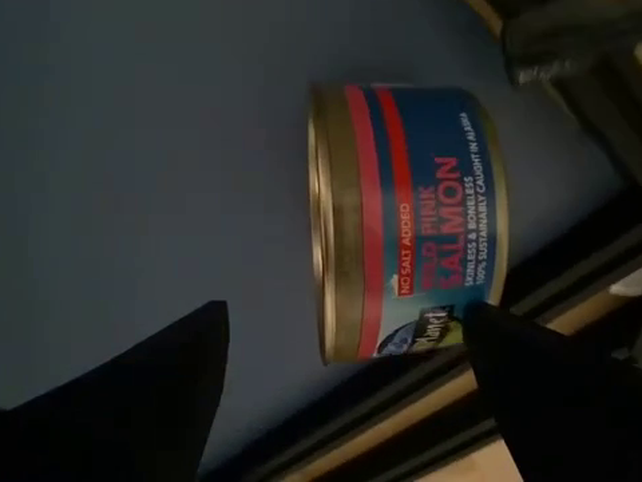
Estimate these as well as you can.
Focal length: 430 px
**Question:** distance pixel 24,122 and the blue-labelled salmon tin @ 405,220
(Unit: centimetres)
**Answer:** Somewhere around 15.2 centimetres.

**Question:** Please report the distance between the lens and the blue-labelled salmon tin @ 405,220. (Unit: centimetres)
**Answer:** Estimated at 10.8 centimetres.

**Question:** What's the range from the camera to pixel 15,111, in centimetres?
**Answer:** Roughly 16.2 centimetres.

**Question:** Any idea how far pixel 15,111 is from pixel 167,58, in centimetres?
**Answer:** About 6.6 centimetres apart.

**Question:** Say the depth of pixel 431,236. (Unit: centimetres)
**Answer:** Depth: 10.9 centimetres.

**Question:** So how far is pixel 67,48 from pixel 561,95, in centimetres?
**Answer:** Roughly 16.8 centimetres in a straight line.

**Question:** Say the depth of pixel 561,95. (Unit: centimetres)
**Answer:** 14.2 centimetres.

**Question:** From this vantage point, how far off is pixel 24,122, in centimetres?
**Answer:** Pixel 24,122 sits about 16.4 centimetres away.

